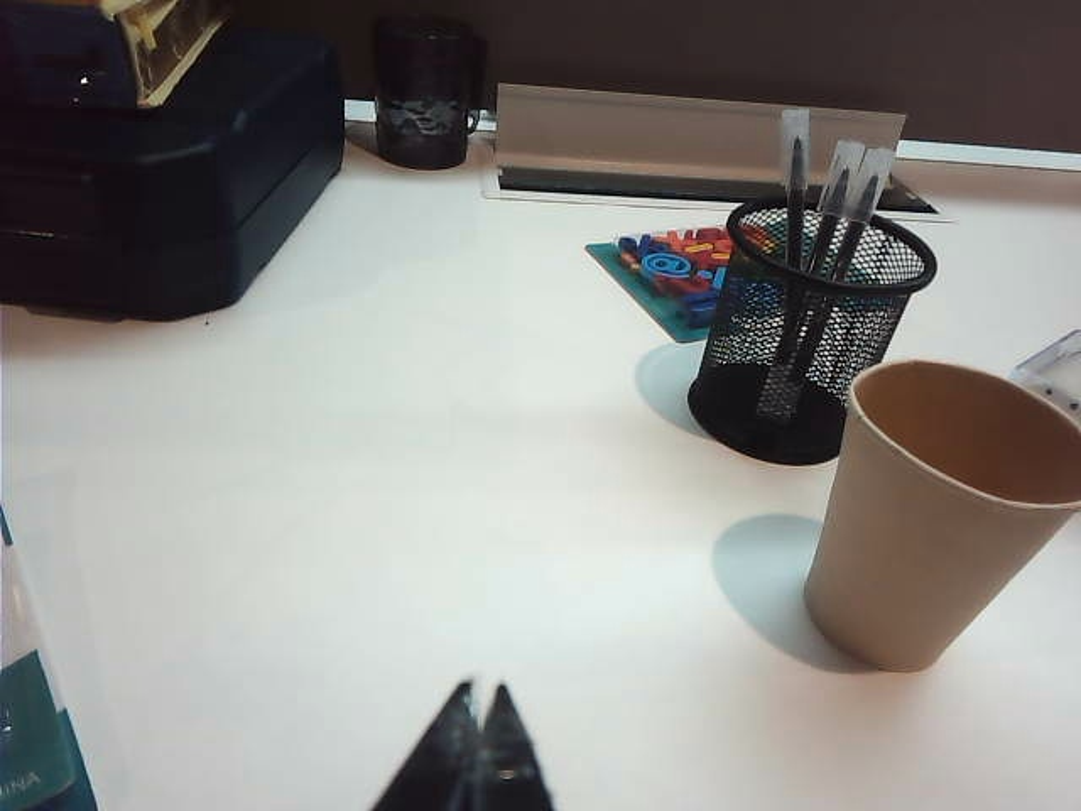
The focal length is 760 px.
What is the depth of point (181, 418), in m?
0.348
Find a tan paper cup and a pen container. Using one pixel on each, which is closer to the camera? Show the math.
Tan paper cup: pixel (914, 536), depth ≈ 23.6 cm
Pen container: pixel (794, 333), depth ≈ 32.9 cm
Compare the depths: 23.6 < 32.9
Closer: tan paper cup
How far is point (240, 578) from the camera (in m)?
0.280
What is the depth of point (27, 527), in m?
0.289
